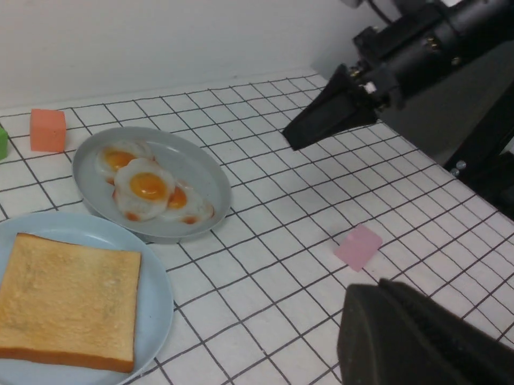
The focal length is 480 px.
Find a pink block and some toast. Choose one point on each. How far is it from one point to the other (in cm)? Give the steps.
Pink block: pixel (360, 245), depth ≈ 59.8 cm
Toast: pixel (63, 314), depth ≈ 40.8 cm
Gap in the image plane ≈ 32.0 cm
Depth gap = 59.8 − 40.8 = 19.0 cm
Distance = √(gap in the image plane² + depth gap²) = √(32.0² + 19.0²) = 37.2 cm
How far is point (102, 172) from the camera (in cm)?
58.9
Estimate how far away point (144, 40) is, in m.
0.677
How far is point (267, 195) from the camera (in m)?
0.675
